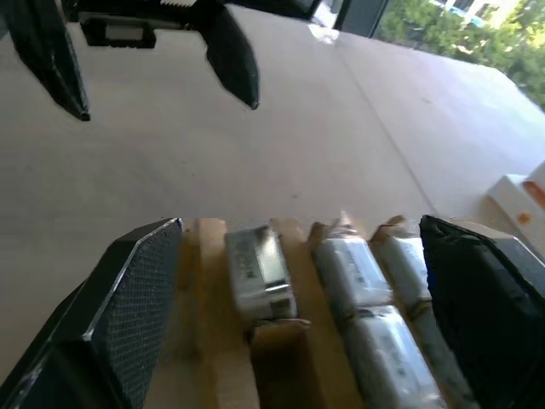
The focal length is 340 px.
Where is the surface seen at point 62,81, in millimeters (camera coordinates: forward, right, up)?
(122, -76, 45)

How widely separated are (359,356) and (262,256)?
0.196ft

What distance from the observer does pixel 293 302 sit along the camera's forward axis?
0.495ft

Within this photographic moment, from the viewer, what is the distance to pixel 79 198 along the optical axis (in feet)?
0.71

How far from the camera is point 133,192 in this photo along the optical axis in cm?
23.1

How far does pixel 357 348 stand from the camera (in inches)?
5.47

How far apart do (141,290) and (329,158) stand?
0.892 ft

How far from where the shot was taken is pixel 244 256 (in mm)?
159

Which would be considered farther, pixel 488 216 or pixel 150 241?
pixel 488 216

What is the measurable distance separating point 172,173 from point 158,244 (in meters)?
0.18

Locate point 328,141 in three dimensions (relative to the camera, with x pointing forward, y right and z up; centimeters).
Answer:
(34.2, 6.1, 6.3)

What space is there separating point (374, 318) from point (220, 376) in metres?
0.07

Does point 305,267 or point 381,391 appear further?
point 305,267

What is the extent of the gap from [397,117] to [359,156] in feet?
0.41

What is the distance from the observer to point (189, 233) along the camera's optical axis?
0.601 feet

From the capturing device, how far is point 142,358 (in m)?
0.07

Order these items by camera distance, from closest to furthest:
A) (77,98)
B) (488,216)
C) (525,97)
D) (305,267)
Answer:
(77,98) < (305,267) < (488,216) < (525,97)

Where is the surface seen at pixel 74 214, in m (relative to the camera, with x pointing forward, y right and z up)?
(0.208, -0.121, -0.007)

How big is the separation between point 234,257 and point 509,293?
0.376ft

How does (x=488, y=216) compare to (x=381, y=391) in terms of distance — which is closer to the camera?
(x=381, y=391)

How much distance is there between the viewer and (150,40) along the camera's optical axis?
0.19m

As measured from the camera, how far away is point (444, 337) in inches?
3.24

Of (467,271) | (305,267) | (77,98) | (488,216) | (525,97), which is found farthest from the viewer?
(525,97)
